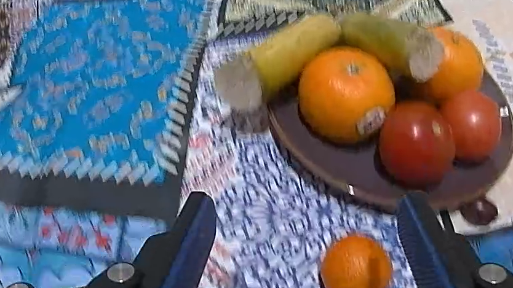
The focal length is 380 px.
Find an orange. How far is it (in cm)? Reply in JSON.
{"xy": [346, 98], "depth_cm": 22.7}
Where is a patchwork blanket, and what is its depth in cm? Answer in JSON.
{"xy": [73, 115], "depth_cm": 25.4}
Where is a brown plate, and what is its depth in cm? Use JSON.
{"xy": [353, 171], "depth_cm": 23.1}
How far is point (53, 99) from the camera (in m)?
0.26
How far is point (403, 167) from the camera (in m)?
0.21
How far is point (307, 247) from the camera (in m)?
0.20
